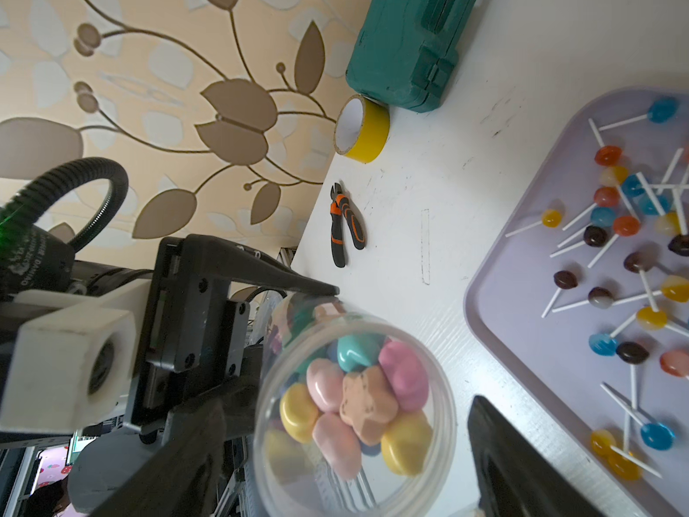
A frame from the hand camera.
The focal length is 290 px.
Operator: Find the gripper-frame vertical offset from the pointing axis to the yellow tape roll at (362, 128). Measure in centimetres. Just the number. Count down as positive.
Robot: -4.3
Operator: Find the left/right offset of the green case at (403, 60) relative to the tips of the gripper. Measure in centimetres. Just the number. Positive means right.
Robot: +7.5
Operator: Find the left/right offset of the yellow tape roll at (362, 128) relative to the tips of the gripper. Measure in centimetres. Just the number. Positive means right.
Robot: +3.1
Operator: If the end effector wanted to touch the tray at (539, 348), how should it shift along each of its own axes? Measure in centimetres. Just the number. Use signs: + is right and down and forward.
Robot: (+16.8, +9.3, +12.6)
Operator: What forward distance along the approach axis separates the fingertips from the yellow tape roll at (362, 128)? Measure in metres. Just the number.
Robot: 0.401
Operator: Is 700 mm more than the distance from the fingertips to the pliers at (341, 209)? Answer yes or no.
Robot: Yes
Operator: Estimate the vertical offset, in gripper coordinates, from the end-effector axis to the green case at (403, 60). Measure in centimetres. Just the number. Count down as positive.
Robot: -11.9
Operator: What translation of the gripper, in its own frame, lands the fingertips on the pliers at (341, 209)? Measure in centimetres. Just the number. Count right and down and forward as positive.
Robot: (+0.2, +8.4, +42.6)
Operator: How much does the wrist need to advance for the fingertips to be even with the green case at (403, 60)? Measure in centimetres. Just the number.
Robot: 35.5
